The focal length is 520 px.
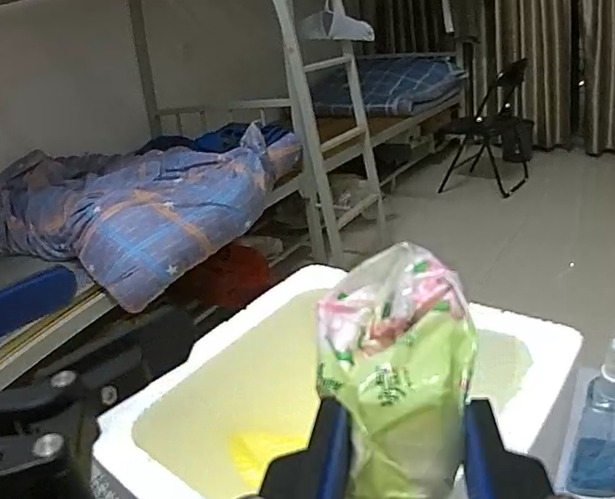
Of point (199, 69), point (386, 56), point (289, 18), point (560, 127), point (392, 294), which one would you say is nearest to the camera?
point (392, 294)

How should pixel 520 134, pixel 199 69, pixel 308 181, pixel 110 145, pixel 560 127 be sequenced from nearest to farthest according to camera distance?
pixel 308 181
pixel 110 145
pixel 199 69
pixel 520 134
pixel 560 127

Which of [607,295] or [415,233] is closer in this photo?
[607,295]

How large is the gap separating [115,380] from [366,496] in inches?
2.86

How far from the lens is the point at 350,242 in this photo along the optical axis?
2.447 meters

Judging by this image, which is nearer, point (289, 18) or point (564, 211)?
point (289, 18)

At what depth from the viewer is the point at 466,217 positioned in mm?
2573

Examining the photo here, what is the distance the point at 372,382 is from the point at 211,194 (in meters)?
1.430

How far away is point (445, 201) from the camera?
2.792 metres

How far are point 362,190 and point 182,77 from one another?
1252 mm

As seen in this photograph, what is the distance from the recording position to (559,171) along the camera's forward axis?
3.012m

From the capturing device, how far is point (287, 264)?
93.96 inches

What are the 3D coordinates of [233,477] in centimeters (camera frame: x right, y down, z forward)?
(-4.7, 12.8, 27.2)

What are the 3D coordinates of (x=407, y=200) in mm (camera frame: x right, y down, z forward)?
(565, -285, 2898)

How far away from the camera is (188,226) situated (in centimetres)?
139.9

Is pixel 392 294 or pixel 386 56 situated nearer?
pixel 392 294

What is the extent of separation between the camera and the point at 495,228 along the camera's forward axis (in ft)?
7.895

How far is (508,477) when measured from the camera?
82 mm

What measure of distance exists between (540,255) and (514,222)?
386 millimetres

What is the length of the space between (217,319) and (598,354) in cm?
141.5

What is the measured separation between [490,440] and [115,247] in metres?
1.347

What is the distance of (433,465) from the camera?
0.346 feet

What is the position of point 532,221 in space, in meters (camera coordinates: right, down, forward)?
(1.131, -0.155, 2.423)
